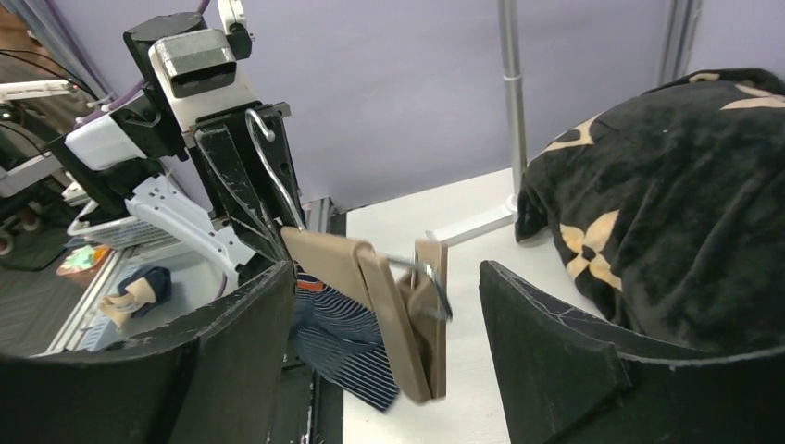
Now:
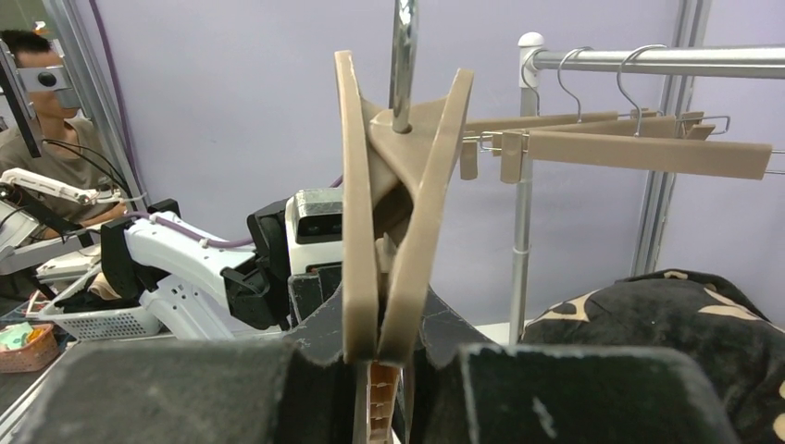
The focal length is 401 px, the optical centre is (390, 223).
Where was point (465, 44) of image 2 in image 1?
out of view
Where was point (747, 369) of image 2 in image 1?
[768, 160]
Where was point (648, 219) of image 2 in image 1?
[676, 18]
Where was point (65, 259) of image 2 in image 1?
hidden
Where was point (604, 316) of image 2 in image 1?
[610, 135]
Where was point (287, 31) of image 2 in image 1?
out of view
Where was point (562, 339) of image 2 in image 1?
[564, 169]
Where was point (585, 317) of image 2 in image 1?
[589, 140]
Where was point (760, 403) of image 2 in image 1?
[778, 193]
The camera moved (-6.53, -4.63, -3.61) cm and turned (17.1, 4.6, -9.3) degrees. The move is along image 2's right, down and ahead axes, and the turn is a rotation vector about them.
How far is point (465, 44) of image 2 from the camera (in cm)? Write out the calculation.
In image 1: out of view, so can't triangulate
Depth by eye ≈ 68.8 cm
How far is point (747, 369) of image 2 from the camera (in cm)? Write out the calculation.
In image 1: (768, 160)
Lens distortion: small
Corrected for the turn = (768, 160) rotated by (-17.1, -4.6, 9.3) degrees = (713, 337)
Disparity in x = 713 - 747 = -34 px
Pixels from centre = 713 - 390 = 323 px
Depth = (focal length × move right - pixels from centre × move ahead) / disparity = (401 × (-6.53) - 323 × (-3.61)) / (-34) = (-2618.53 - (-1166.03)) / (-34) = -1452.5 / (-34) = 42.7 cm
